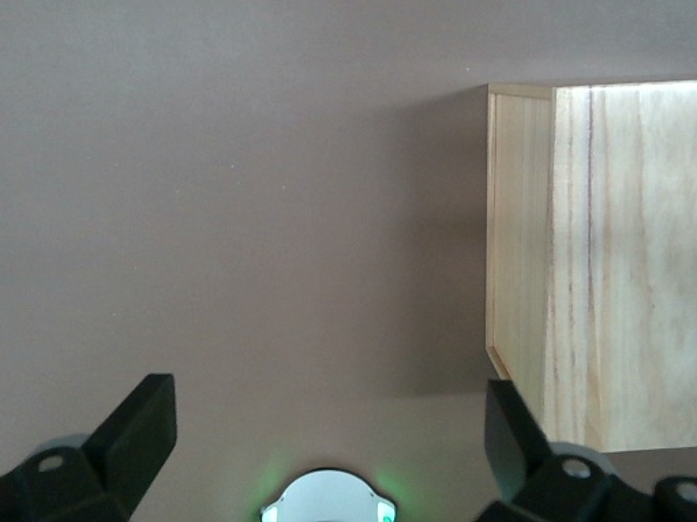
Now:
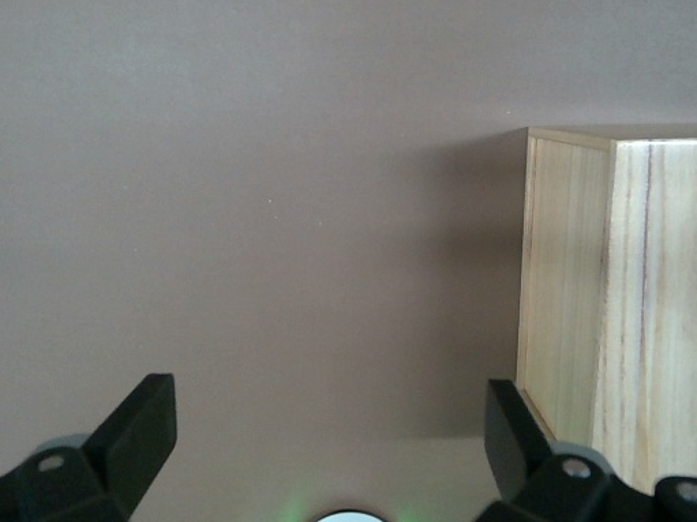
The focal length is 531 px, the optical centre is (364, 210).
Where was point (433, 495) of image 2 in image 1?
[408, 451]
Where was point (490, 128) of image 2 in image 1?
[450, 86]
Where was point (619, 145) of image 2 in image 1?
[559, 91]
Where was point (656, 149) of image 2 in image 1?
[597, 95]
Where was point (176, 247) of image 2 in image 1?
[143, 215]
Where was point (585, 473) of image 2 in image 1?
on the gripper
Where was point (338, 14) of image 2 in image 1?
out of view
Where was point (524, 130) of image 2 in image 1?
[484, 86]
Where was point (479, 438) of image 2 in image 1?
[451, 395]
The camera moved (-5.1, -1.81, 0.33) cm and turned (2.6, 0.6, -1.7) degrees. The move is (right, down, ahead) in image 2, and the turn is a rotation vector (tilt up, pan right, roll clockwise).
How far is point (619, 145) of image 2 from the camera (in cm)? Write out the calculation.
Same point in image 1: (559, 91)
Lens distortion: small
Corrected for the turn = (559, 91) rotated by (-2.6, -0.6, 1.7) degrees = (554, 122)
Shift in x = 554 − 619 = -65 px
Pixels from centre = 554 − 364 = 190 px
Depth = (focal length × move right − pixels from centre × move ahead) / shift = (531 × (-5.1) − 190 × 0.33) / (-65) = (-2708.1 − 62.7) / (-65) = -2770.8 / (-65) = 42.6 cm
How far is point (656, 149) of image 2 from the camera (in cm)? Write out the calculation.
Same point in image 1: (597, 95)
Lens distortion: small
Corrected for the turn = (597, 95) rotated by (-2.6, -0.6, 1.7) degrees = (591, 127)
Shift in x = 591 − 656 = -65 px
Pixels from centre = 591 − 364 = 227 px
Depth = (focal length × move right − pixels from centre × move ahead) / shift = (531 × (-5.1) − 227 × 0.33) / (-65) = (-2708.1 − 74.91) / (-65) = -2783.01 / (-65) = 42.8 cm
